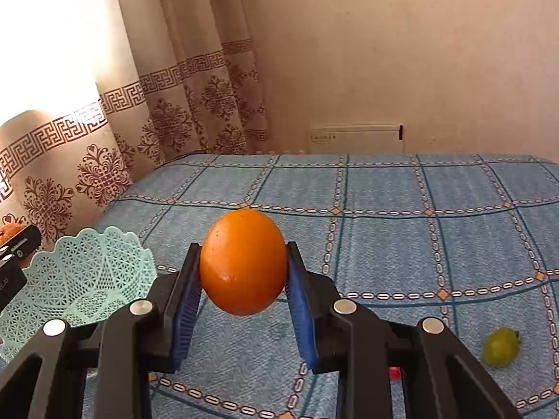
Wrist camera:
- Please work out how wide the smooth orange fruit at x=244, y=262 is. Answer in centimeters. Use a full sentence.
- The width across the smooth orange fruit at x=244, y=262 works out to 3.3 cm.
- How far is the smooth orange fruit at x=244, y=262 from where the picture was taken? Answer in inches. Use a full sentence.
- The distance from the camera to the smooth orange fruit at x=244, y=262 is 4.0 in.
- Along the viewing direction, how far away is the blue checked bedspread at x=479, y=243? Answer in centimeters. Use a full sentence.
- The estimated depth of the blue checked bedspread at x=479, y=243 from the camera is 25.5 cm.
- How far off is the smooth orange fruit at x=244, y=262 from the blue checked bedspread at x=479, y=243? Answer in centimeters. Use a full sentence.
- The distance of the blue checked bedspread at x=479, y=243 from the smooth orange fruit at x=244, y=262 is about 31.6 cm.
